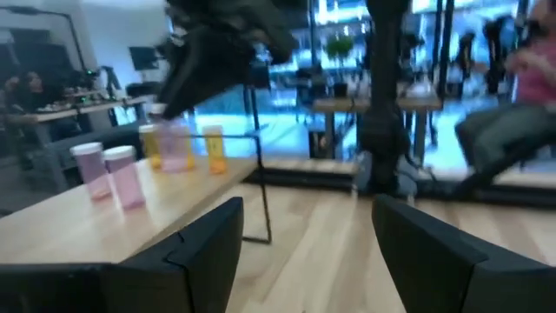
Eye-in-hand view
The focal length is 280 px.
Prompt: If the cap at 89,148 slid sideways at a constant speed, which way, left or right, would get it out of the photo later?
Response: right

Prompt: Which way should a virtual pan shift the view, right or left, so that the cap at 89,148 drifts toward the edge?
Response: right

